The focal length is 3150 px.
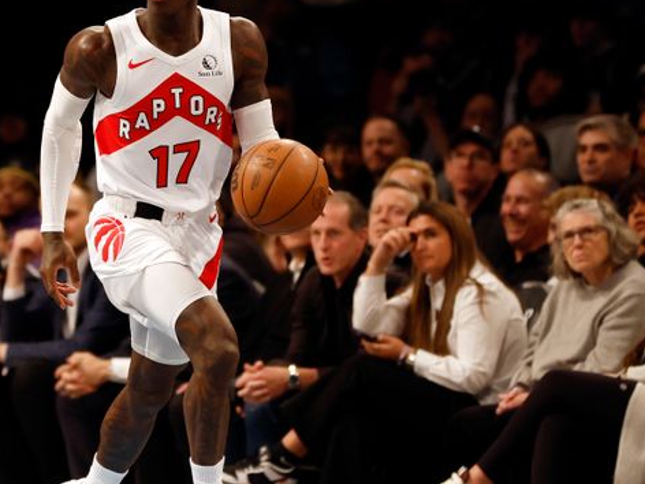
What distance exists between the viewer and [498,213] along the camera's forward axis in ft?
50.5

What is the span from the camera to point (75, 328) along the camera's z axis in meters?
15.2

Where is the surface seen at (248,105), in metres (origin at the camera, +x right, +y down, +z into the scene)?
(-0.24, -0.45, 10.32)

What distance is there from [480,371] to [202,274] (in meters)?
3.08

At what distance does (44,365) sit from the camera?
15.0 metres

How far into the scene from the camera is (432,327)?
13.6m

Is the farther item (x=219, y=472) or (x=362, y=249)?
(x=362, y=249)

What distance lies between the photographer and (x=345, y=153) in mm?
16945

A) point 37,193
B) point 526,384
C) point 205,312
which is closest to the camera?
point 205,312

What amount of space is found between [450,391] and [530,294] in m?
1.15

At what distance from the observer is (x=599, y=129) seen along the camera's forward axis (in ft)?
49.2

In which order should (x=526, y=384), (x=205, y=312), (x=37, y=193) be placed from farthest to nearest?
1. (x=37, y=193)
2. (x=526, y=384)
3. (x=205, y=312)

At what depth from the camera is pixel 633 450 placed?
12.0 meters

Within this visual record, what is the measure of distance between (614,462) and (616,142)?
113 inches

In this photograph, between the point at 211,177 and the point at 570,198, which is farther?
the point at 570,198

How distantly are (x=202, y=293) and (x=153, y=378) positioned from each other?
559 millimetres

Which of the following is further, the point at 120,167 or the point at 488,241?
the point at 488,241

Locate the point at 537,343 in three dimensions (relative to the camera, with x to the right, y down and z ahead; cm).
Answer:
(91, 43, 1335)

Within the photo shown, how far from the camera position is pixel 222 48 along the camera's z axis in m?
10.2

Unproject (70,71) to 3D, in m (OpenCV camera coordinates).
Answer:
(-0.81, -0.54, 10.08)

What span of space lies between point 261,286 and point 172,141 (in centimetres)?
513

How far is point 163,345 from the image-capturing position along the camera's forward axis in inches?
398

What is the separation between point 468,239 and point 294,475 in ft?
4.15
